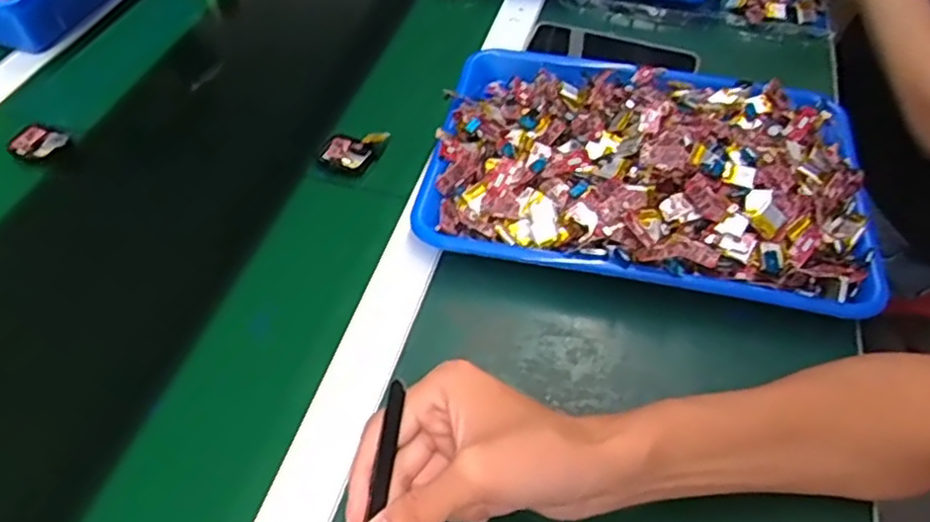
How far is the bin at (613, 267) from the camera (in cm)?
55.2
